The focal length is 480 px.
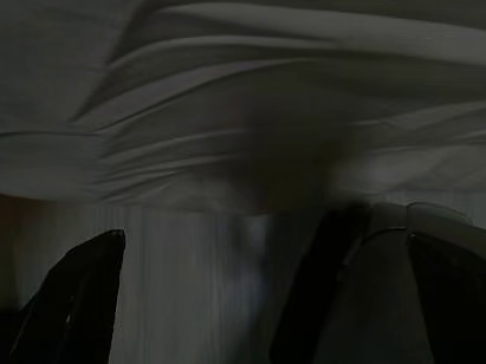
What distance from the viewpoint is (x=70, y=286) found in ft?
0.27

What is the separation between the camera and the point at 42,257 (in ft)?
1.78

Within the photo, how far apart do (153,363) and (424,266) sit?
469mm

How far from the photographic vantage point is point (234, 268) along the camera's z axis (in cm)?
52.5

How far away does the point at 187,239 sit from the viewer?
1.748ft

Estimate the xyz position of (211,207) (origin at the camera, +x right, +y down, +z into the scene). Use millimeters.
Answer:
(-34, 28, 521)

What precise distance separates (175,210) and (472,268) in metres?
0.46

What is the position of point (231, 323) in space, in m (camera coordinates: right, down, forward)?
(-0.013, 0.154, 0.517)

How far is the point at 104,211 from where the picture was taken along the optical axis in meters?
0.54

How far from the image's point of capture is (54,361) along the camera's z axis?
6.9 centimetres

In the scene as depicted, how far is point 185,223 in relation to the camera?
53.4 centimetres

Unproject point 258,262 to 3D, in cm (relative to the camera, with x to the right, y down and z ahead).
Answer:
(1.7, 8.9, 52.3)

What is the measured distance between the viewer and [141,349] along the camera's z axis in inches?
20.54

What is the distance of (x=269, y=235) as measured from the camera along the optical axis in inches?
20.67
